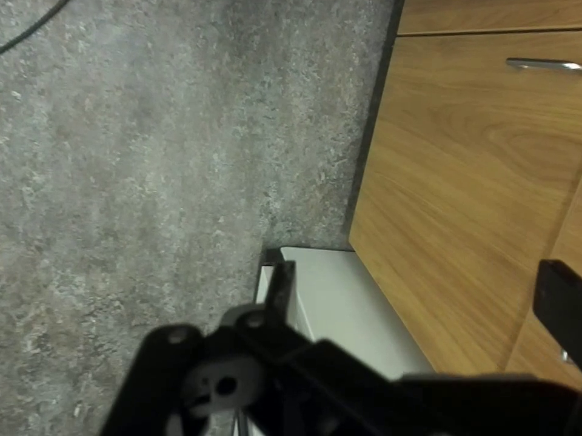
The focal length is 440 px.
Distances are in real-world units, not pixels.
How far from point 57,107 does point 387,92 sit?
682 mm

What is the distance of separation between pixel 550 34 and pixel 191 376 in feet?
1.696

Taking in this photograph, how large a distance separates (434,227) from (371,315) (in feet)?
0.853

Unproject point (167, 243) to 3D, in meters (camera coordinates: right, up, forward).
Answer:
(-0.291, -0.060, 1.085)

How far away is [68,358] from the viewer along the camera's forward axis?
116.3 cm

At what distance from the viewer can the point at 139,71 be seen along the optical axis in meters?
0.956

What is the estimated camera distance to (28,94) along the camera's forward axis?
3.126 feet

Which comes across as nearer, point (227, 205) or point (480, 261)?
point (480, 261)

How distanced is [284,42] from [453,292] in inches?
25.92

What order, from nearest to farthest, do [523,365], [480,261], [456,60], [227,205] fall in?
[523,365] → [480,261] → [456,60] → [227,205]

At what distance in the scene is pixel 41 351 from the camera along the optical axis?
115.1 centimetres

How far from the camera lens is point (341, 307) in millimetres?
842

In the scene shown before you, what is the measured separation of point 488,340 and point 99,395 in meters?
1.070

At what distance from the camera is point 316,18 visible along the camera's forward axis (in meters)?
0.954

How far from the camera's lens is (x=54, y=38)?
36.22 inches

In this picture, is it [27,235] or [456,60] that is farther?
[27,235]

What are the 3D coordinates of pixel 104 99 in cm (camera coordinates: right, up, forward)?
(-38.8, 25.0, 96.8)

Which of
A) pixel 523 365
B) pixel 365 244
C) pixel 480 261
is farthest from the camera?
pixel 365 244

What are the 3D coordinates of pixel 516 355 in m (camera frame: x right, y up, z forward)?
(0.236, -0.144, 0.447)

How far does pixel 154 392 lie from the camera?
0.302 feet

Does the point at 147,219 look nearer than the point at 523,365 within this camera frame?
No

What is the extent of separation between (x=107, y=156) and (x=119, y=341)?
1.548ft

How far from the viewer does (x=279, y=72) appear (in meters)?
0.985
